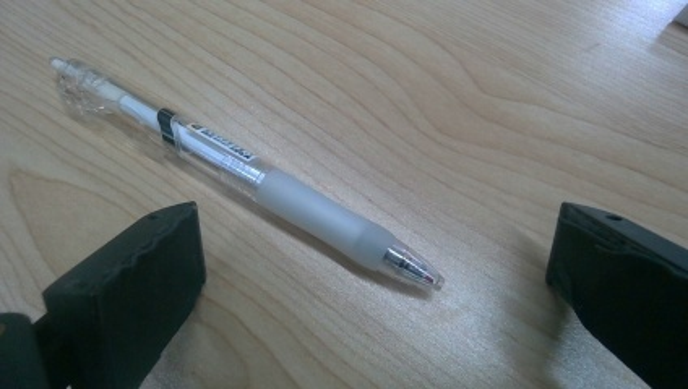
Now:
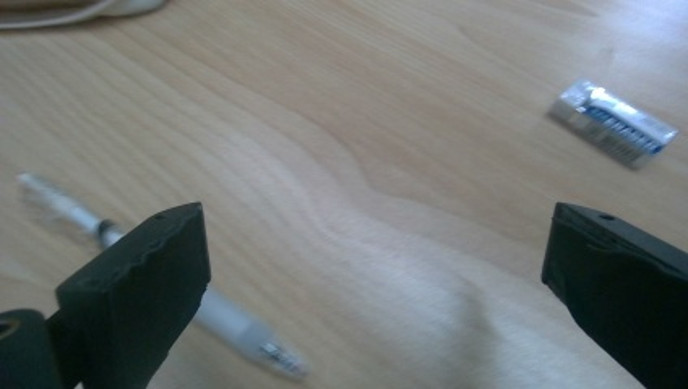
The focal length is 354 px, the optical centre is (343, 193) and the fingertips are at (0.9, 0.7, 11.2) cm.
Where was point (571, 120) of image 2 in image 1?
out of view
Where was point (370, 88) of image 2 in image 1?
out of view
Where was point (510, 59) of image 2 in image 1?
out of view
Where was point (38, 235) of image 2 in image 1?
[78, 130]
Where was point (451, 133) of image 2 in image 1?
[563, 39]
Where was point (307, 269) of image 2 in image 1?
[417, 174]
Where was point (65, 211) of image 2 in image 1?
[114, 99]
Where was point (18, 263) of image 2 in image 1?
[55, 160]
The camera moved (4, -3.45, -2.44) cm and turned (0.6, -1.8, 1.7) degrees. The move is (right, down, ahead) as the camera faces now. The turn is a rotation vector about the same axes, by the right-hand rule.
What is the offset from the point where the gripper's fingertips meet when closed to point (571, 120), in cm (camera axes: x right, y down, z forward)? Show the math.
In image 1: out of view, so can't triangulate
Estimated depth ≈ 15.6 cm
Right of the camera = (x - centre x) * depth / focal length = (571 - 343) * 15.6 / 354 = 10.0 cm
Down from the camera = (y - centre y) * depth / focal length = (120 - 193) * 15.6 / 354 = -3.2 cm
From the fingertips = (right, down, depth) - fingertips = (10.0, -3.2, 15.6) - (0.9, 0.7, 11.2) = (9.1, -3.9, 4.4) cm
Would closing now pinch that exact spot? no
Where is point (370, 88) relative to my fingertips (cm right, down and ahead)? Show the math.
In image 1: out of view, so can't triangulate
Estimated depth ≈ 17.4 cm
Right of the camera = (x - centre x) * depth / focal length = (370 - 343) * 17.4 / 354 = 1.3 cm
Down from the camera = (y - centre y) * depth / focal length = (88 - 193) * 17.4 / 354 = -5.2 cm
From the fingertips = (right, down, depth) - fingertips = (1.3, -5.2, 17.4) - (0.9, 0.7, 11.2) = (0.4, -5.9, 6.2) cm
Would closing now pinch that exact spot? no
